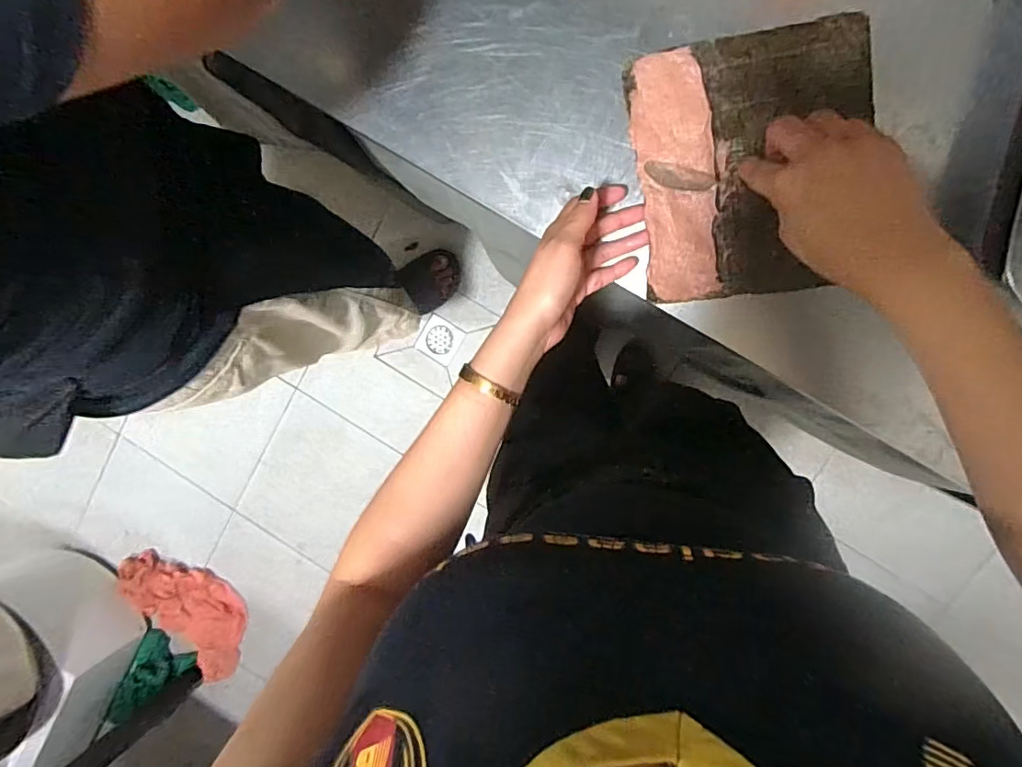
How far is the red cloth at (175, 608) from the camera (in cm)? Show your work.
Endpoints: (125, 558), (234, 672)
Actual size ≈ 44.7 cm
Size in the image = √((234 − 125)² + (672 − 558)²) = 158 px
Focal length ≈ 540 px
Depth = focal length × actual size ÷ size in the image = 540 × 44.7 ÷ 158 = 152.8 cm
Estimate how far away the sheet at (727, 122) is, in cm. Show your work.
Endpoints: (748, 32), (748, 293)
Actual size ≈ 20.9 cm
Size in the image = 293 − 32 = 261 px
Depth = focal length × actual size ÷ size in the image = 540 × 20.9 ÷ 261 = 43.2 cm
